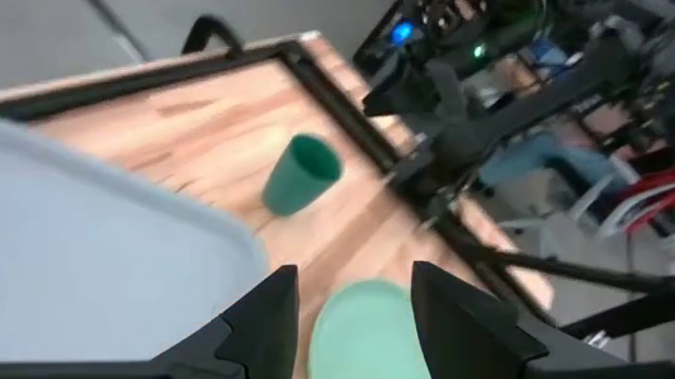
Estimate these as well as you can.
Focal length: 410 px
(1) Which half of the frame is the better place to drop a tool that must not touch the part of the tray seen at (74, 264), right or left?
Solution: right
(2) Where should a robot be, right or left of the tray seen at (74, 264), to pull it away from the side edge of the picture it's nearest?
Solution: right
